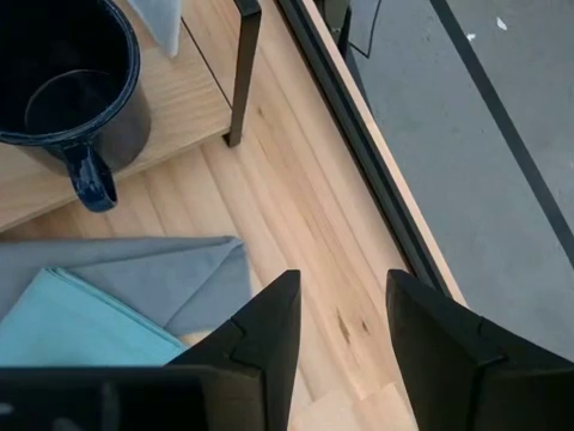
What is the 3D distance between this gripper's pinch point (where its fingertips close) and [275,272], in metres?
0.25

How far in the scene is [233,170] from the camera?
0.36 metres

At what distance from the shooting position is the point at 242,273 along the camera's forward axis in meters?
0.34

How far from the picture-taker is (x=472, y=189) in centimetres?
139.7

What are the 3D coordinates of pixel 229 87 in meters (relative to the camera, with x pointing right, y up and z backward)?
(-0.049, 0.109, -0.337)

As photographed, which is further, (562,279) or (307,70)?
(562,279)

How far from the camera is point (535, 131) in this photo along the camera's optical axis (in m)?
1.50

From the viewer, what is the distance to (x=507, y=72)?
1526 millimetres

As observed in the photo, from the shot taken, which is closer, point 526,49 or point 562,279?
point 562,279

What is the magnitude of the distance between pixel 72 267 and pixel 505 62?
5.737 feet

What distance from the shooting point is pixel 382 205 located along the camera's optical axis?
37.6 centimetres

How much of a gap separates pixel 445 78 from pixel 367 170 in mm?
1300

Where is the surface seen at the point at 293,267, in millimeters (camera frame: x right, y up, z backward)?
(7, -48, -357)

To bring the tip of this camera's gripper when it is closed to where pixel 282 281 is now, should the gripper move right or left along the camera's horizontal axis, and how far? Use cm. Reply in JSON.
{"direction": "left", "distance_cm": 1.9}

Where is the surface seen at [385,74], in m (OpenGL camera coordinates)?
(0.364, 0.517, -1.409)

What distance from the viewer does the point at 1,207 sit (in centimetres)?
28.1

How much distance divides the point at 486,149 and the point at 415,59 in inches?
17.16

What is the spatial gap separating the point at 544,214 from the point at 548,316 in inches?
15.17

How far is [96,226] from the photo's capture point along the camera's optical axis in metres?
0.33

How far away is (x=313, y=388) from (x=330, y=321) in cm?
5.9

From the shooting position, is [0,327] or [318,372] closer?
[0,327]

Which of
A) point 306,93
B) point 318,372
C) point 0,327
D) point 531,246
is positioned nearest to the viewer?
point 0,327

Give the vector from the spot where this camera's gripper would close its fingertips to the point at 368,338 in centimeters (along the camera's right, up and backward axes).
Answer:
(5.9, -9.5, -24.8)

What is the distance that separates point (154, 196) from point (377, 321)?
9.09 inches

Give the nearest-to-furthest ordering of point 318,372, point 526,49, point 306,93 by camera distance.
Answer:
point 318,372, point 306,93, point 526,49

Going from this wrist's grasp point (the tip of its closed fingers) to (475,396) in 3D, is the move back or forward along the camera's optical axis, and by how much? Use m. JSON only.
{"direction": "back", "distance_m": 0.048}

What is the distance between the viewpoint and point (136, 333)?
0.31 metres
